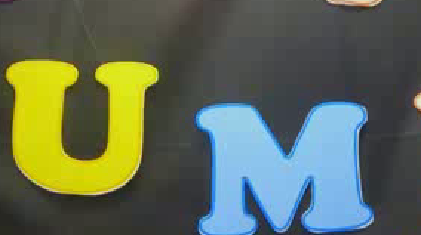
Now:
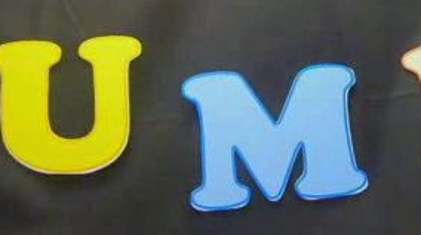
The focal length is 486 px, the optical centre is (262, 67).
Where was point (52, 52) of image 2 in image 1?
[69, 73]
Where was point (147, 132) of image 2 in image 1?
[159, 158]
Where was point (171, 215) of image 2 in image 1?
out of view
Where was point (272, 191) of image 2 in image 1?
[278, 222]
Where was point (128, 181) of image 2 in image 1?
[137, 205]
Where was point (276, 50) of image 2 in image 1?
[291, 85]
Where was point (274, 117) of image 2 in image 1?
[286, 151]
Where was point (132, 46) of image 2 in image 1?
[149, 73]
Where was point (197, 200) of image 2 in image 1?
[205, 227]
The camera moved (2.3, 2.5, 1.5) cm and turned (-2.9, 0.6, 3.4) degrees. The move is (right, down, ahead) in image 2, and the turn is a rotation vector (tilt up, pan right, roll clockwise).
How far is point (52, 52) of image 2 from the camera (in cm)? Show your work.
In image 1: (69, 73)
Lens distortion: too large to triangulate
Depth ~ 94.7 cm
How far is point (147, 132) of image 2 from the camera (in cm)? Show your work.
In image 1: (159, 158)
Lens distortion: too large to triangulate
Depth ~ 92.5 cm
